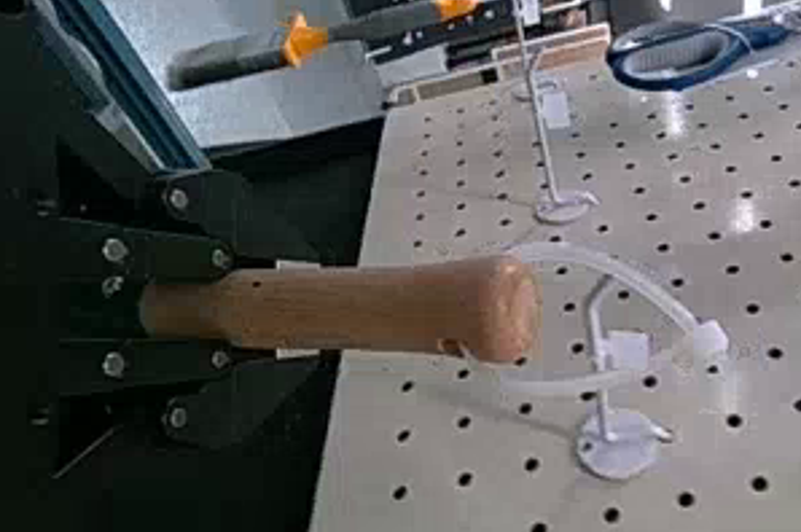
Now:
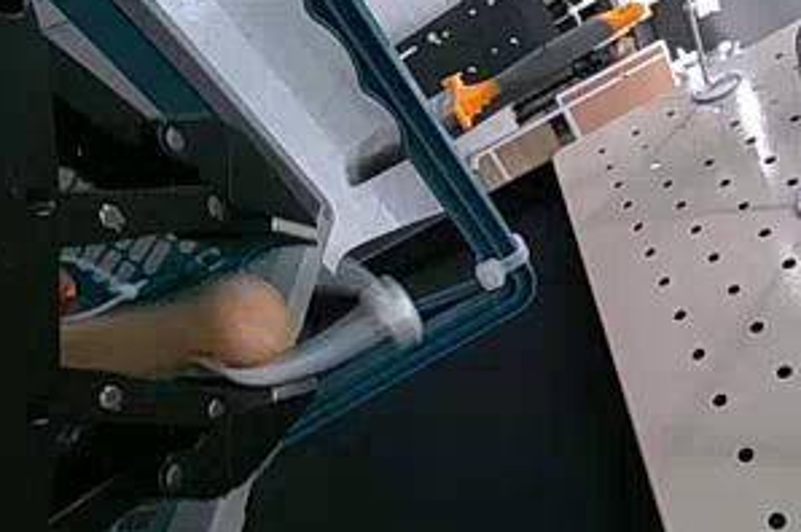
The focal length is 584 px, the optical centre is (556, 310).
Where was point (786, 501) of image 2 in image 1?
[416, 422]
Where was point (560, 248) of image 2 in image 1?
[362, 197]
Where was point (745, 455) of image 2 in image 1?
[408, 387]
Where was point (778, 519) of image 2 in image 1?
[405, 435]
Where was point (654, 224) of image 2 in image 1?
[433, 194]
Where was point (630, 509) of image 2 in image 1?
[321, 417]
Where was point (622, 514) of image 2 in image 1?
[314, 420]
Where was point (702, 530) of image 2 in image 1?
[352, 435]
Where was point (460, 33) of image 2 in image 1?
out of view
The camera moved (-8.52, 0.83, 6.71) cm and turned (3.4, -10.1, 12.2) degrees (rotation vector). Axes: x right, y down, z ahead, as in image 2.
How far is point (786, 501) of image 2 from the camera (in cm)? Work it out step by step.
In image 1: (416, 422)
Lens distortion: small
Corrected for the turn = (416, 422) rotated by (-3.4, 10.1, -12.2) degrees = (550, 471)
Parallax in x = 550 − 786 = -236 px
Pixels from centre = 550 − 556 = -6 px
Depth = (focal length × move right − pixels from centre × move ahead) ÷ parallax = (584 × (-8.52) − (-6) × 6.71) ÷ (-236) = (-4975.68 − (-40.26)) ÷ (-236) = -4935.42 ÷ (-236) = 20.9 cm
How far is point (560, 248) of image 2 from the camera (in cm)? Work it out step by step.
In image 1: (362, 197)
Lens distortion: small
Corrected for the turn = (362, 197) rotated by (-3.4, 10.1, -12.2) degrees = (457, 267)
Parallax in x = 457 − 560 = -103 px
Pixels from centre = 457 − 556 = -99 px
Depth = (focal length × move right − pixels from centre × move ahead) ÷ parallax = (584 × (-8.52) − (-99) × 6.71) ÷ (-103) = (-4975.68 − (-664.29)) ÷ (-103) = -4311.39 ÷ (-103) = 41.9 cm
